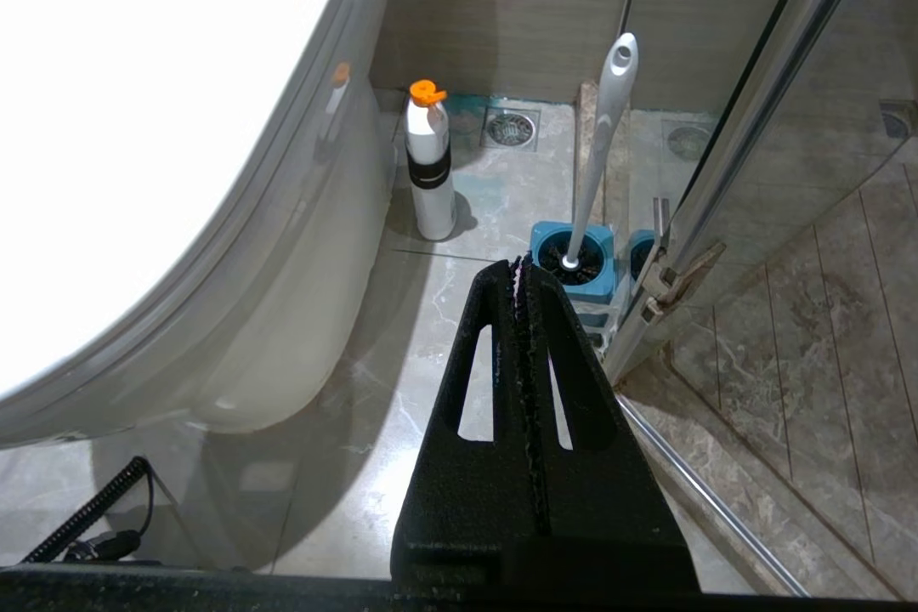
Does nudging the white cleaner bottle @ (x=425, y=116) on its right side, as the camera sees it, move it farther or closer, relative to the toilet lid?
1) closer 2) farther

1) closer

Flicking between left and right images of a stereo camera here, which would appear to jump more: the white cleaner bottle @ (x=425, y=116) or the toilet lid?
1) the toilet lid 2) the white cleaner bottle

1) the toilet lid

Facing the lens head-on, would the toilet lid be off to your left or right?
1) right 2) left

1) right

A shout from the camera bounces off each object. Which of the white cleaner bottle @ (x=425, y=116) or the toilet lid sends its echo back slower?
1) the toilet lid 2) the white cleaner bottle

2) the white cleaner bottle

